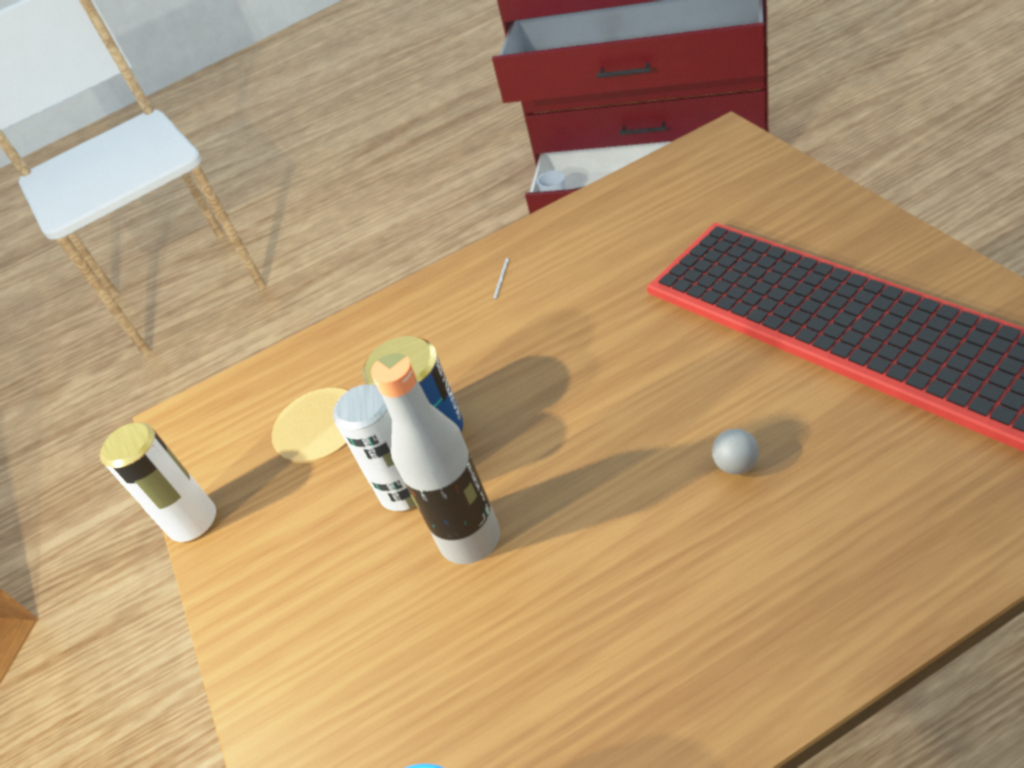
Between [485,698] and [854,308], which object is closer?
[485,698]

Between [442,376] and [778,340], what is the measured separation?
0.340 m

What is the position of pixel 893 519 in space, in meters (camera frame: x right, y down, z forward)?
(0.320, 0.114, 0.732)

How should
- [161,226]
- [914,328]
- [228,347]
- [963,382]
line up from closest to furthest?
[963,382]
[914,328]
[228,347]
[161,226]

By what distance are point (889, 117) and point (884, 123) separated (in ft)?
0.107

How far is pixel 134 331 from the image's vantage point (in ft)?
8.082

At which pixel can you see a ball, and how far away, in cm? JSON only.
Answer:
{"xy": [735, 451], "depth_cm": 76.9}

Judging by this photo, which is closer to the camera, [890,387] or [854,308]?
[890,387]

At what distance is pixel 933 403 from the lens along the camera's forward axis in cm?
78.6

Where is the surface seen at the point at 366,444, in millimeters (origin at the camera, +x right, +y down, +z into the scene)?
(-129, 54, 776)

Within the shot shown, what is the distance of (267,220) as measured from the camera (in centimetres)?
288.4

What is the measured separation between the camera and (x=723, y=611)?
2.331ft

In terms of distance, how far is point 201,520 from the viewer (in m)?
0.879

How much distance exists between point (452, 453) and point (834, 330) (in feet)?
1.371

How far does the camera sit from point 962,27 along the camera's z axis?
2.743 meters

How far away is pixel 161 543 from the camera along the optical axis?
2.024 m

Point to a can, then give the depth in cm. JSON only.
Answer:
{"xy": [372, 443], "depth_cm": 77.6}

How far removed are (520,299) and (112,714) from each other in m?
1.320

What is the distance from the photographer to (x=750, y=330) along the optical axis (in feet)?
2.951
